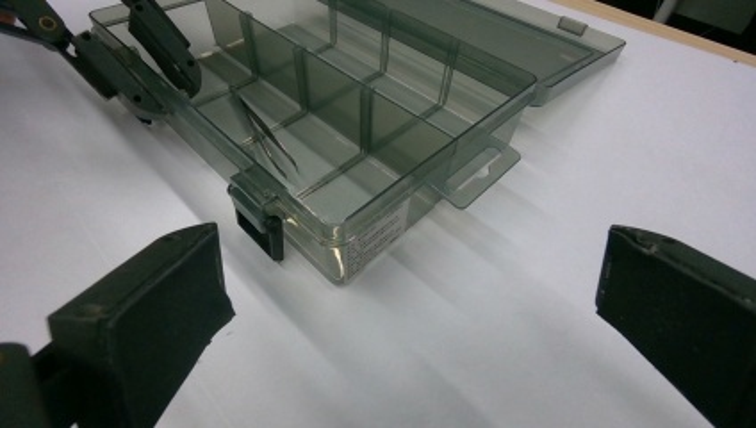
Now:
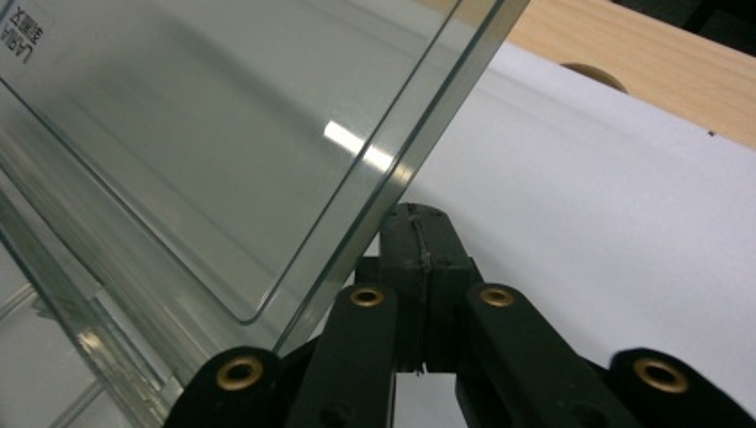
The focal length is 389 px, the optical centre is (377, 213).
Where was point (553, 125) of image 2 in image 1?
[640, 53]
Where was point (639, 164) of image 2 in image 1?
[694, 71]
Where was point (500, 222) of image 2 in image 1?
[619, 85]
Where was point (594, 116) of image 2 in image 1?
[664, 52]
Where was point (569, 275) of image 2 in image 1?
[663, 107]
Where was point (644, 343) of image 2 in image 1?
[711, 133]
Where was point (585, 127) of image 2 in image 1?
[660, 55]
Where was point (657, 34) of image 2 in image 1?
[689, 38]
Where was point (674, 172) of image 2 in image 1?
[716, 75]
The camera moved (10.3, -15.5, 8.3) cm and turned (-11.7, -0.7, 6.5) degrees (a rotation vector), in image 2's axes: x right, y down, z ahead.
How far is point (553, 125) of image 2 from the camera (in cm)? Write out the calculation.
Match in image 1: (640, 53)
Lens distortion: small
Corrected for the turn = (640, 53) rotated by (11.7, 0.7, -6.5) degrees = (653, -87)
Shift in y = -87 - 125 = -212 px
Pixels from centre = -87 - 213 = -300 px
Depth = (focal length · move down - pixels from centre · move ahead) / shift = (389 · (-15.5) - (-300) · 8.3) / (-212) = (-6029.5 - (-2490)) / (-212) = -3539.5 / (-212) = 16.7 cm
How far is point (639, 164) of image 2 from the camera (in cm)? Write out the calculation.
Match in image 1: (694, 71)
Lens distortion: small
Corrected for the turn = (694, 71) rotated by (11.7, 0.7, -6.5) degrees = (714, -72)
Shift in y = -72 - 164 = -236 px
Pixels from centre = -72 - 213 = -285 px
Depth = (focal length · move down - pixels from centre · move ahead) / shift = (389 · (-15.5) - (-285) · 8.3) / (-236) = (-6029.5 - (-2365.5)) / (-236) = -3664 / (-236) = 15.5 cm
